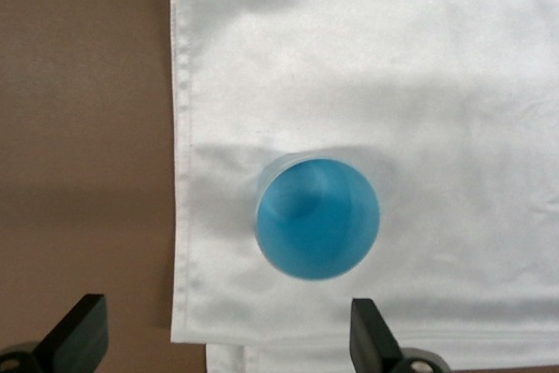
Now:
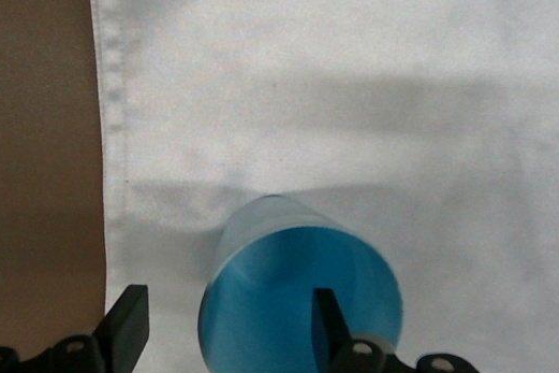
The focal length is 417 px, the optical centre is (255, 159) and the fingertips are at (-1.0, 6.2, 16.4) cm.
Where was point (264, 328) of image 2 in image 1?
[291, 241]
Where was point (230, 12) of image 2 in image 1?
[261, 26]
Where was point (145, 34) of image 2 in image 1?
[204, 43]
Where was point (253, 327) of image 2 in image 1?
[284, 239]
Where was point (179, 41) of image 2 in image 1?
[227, 47]
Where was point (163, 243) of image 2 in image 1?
[217, 188]
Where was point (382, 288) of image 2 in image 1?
[368, 212]
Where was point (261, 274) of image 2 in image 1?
[286, 211]
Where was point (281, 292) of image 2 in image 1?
[300, 224]
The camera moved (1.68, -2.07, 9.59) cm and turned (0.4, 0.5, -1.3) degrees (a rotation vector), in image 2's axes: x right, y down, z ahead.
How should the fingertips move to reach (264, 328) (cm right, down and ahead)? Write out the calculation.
Match in image 1: (291, 241)
Lens distortion: small
Corrected for the turn = (291, 241) rotated by (-0.4, -0.5, 1.3) degrees = (285, 245)
Shift in y = 245 - 328 = -83 px
Pixels from centre = 245 - 159 = 86 px
Depth = (focal length * move down - pixels from centre * move ahead) / shift = (417 * (-2.07) - 86 * 9.59) / (-83) = (-863.19 - 824.74) / (-83) = -1687.93 / (-83) = 20.3 cm
Right of the camera = (x - centre x) * depth / focal length = (264 - 255) * 20.3 / 417 = 0.4 cm
Down from the camera = (y - centre y) * depth / focal length = (328 - 159) * 20.3 / 417 = 8.2 cm
Offset = (right, down, depth) - fingertips = (0.4, 8.2, 20.3) - (-1.0, 6.2, 16.4) = (1.4, 2.0, 3.9) cm
Between the fingers? no
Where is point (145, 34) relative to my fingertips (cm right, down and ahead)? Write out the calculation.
Match in image 1: (204, 43)
Lens distortion: small
Corrected for the turn = (204, 43) rotated by (-0.4, -0.5, 1.3) degrees = (203, 45)
Shift in x = 203 - 145 = 58 px
Pixels from centre = 203 - 255 = -52 px
Depth = (focal length * move right - pixels from centre * move ahead) / shift = (417 * 1.68 - (-52) * 9.59) / 58 = (700.56 - (-498.68)) / 58 = 1199.24 / 58 = 20.7 cm
Right of the camera = (x - centre x) * depth / focal length = (145 - 255) * 20.7 / 417 = -5.5 cm
Down from the camera = (y - centre y) * depth / focal length = (34 - 159) * 20.7 / 417 = -6.2 cm
Offset = (right, down, depth) - fingertips = (-5.5, -6.2, 20.7) - (-1.0, 6.2, 16.4) = (-4.5, -12.4, 4.3) cm
Between the fingers? no
